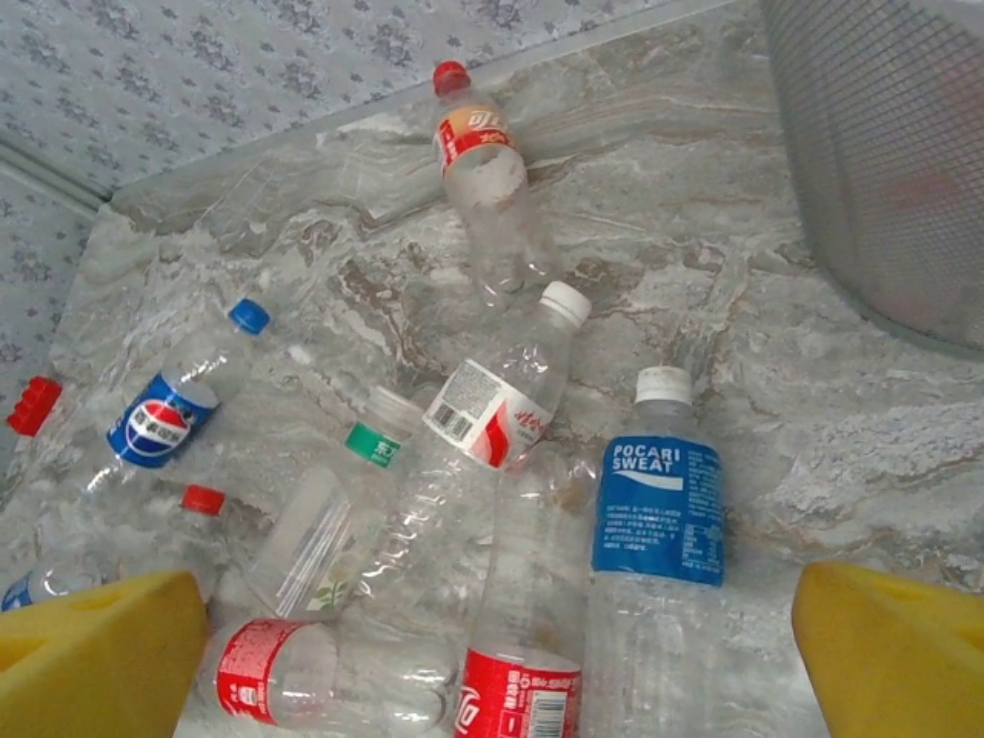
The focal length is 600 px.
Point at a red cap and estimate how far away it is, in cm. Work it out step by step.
Pixel: (203, 500)
Opposite edges: (184, 495), (221, 504)
Size in the image = √((221 − 184)² + (504 − 495)²) = 38 px
True size ≈ 3.3 cm
Distance = focal length × true size ÷ size in the image = 600 × 3.3 ÷ 38 = 52.1 cm
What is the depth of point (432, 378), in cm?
45.7
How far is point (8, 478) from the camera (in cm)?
68.7
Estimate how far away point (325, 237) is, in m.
0.569
